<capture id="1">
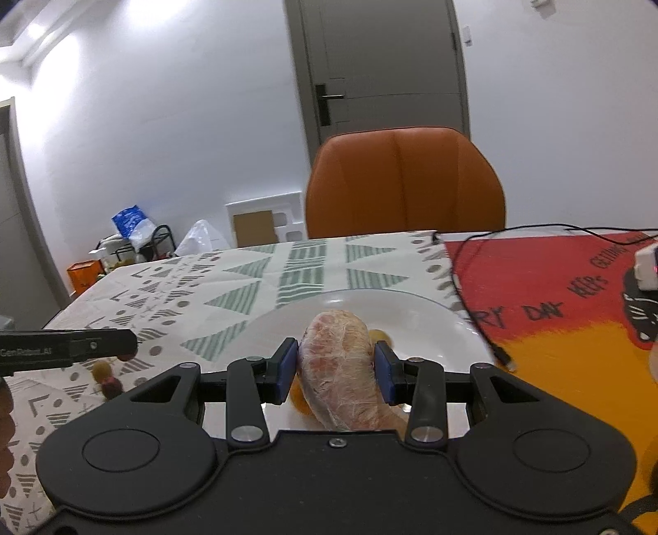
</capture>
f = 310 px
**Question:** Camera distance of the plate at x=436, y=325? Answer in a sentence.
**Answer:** That's 23.6 centimeters.

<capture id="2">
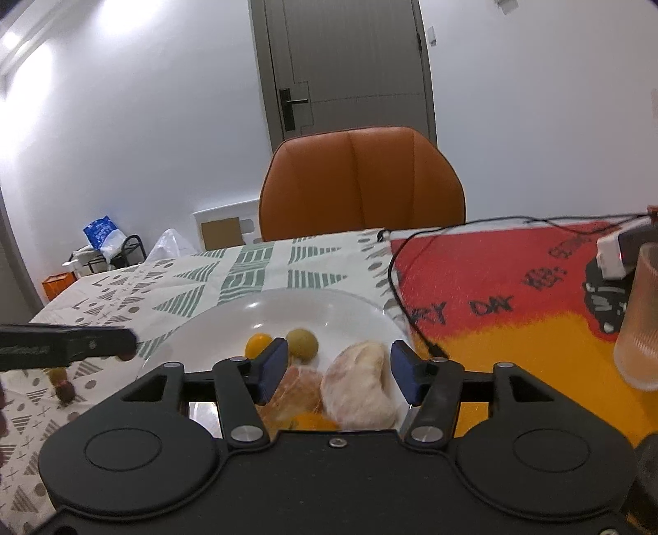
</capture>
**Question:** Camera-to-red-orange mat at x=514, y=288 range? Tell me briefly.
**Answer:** 30.1 centimeters or so.

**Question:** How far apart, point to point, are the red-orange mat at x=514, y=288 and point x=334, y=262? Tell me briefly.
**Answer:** Estimated: 22.3 centimeters.

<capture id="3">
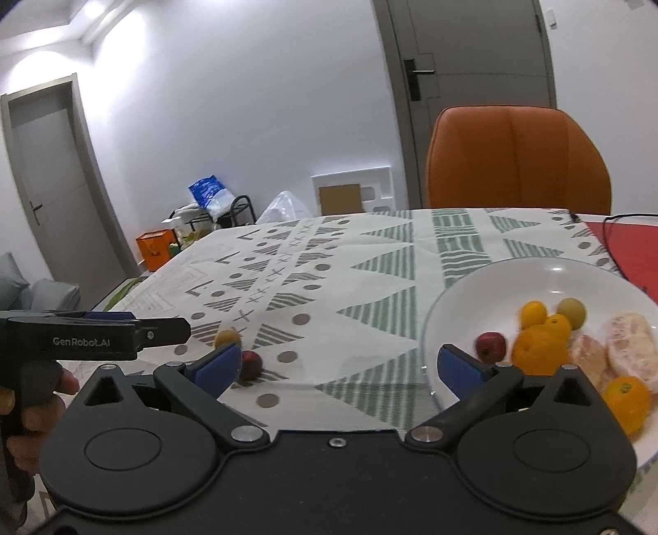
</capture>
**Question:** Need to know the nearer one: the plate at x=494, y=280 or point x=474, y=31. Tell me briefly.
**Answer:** The plate at x=494, y=280, it seems.

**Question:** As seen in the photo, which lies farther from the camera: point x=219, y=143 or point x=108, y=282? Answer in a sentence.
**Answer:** Point x=108, y=282 lies farther out.

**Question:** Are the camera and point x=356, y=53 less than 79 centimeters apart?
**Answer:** no

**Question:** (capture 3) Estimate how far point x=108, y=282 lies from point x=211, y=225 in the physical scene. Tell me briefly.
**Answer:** Approximately 129.5 centimeters.

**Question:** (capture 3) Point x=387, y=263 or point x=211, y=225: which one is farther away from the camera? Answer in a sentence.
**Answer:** Point x=211, y=225 is deeper.

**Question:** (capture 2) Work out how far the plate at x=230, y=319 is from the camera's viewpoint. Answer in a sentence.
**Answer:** It's 26.5 centimeters away.

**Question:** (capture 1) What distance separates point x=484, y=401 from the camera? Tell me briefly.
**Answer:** Somewhere near 6.7 centimeters.

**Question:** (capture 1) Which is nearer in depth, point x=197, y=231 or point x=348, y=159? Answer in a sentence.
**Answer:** Point x=348, y=159 is closer.

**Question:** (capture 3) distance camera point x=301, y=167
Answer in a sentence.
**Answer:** The camera is 171.8 centimeters from point x=301, y=167.

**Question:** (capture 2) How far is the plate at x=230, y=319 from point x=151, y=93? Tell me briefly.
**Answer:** Around 178.1 centimeters.

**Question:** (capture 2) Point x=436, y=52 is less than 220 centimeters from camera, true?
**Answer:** yes

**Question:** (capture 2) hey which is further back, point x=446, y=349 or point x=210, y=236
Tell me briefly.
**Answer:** Looks like point x=210, y=236.

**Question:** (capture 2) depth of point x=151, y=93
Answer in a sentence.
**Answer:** It's roughly 130.4 centimeters from the lens.

